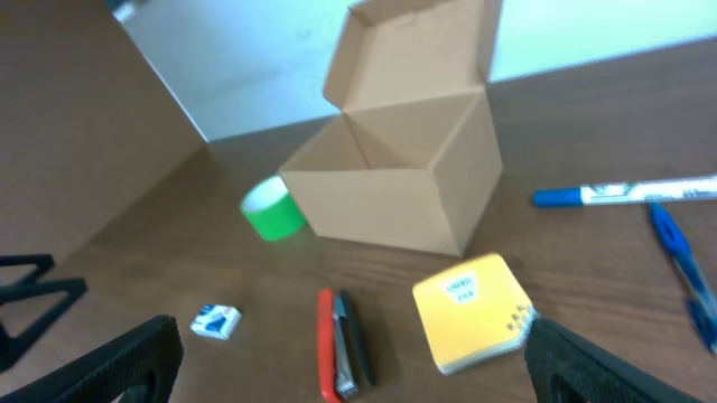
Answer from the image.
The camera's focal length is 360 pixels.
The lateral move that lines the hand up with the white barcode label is 8.5 cm right.
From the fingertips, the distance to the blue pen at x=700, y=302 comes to 24.9 cm.
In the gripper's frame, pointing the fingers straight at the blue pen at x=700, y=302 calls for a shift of 21.2 cm right and 7.8 cm down.
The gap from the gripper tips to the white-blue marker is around 31.7 cm.
